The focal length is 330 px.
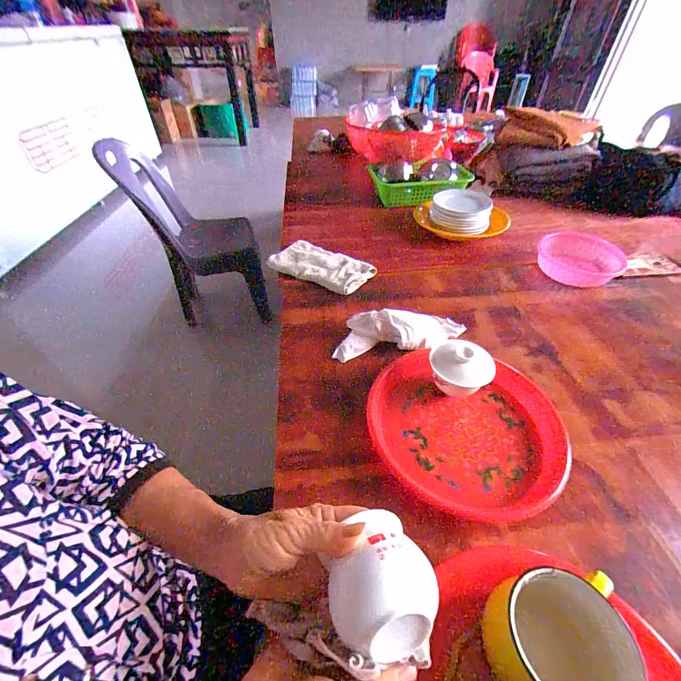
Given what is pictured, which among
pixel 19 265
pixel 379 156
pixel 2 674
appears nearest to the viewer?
pixel 2 674

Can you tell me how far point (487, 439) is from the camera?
1.468 feet

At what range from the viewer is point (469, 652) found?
0.958ft

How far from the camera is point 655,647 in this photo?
285 millimetres

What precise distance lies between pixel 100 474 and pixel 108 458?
0.050 feet

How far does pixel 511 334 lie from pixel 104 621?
0.644 m

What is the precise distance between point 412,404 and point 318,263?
1.393 feet

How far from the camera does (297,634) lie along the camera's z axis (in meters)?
0.237

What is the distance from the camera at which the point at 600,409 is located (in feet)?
1.587

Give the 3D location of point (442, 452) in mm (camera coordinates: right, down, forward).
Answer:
(136, 148, 433)

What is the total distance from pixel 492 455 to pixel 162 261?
213.2 centimetres

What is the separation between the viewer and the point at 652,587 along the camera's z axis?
1.086 ft

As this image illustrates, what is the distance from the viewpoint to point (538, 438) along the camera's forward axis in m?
0.439

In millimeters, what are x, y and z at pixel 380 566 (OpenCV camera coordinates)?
(26, 145, 209)

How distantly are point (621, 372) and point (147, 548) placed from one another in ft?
2.249

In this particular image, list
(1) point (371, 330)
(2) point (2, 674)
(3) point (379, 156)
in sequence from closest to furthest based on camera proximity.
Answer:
(2) point (2, 674) → (1) point (371, 330) → (3) point (379, 156)

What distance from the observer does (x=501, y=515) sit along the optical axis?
36.1 cm

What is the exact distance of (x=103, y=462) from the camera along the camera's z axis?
0.985ft

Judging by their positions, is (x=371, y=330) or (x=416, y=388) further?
(x=371, y=330)

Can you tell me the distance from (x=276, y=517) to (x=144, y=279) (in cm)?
208.6

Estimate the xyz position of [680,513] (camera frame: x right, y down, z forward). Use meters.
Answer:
(0.399, 0.204, 0.383)

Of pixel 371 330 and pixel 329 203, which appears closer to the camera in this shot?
pixel 371 330

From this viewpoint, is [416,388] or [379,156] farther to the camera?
[379,156]
